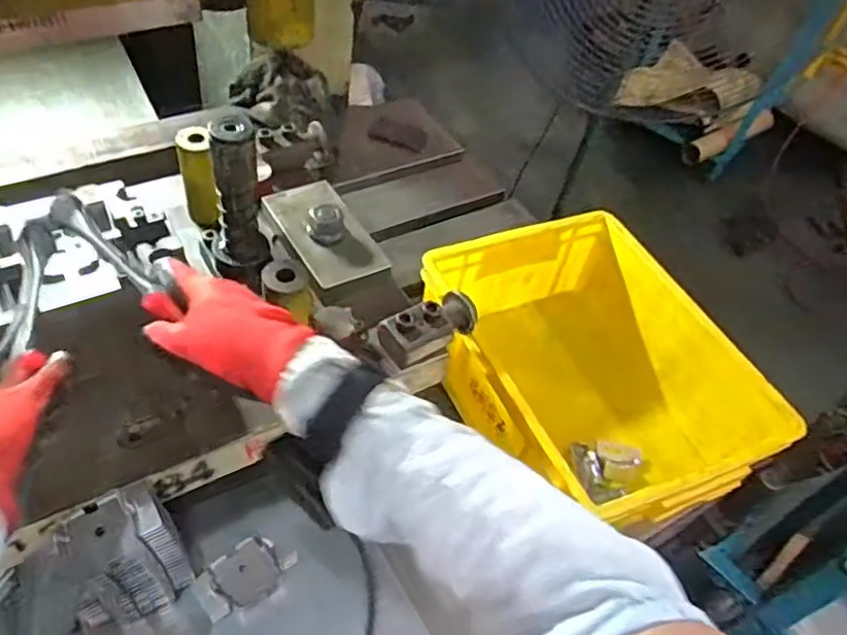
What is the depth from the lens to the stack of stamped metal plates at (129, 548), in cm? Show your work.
Opposite edges: (98, 499), (145, 617)
Physical size across the line of sight ~ 10.3 cm
Size in the image = sqrt((145 - 98)**2 + (617 - 499)**2) = 127 px
Focal length ~ 660 px
Depth = focal length * physical size / size in the image = 660 * 10.3 / 127 = 53.5 cm
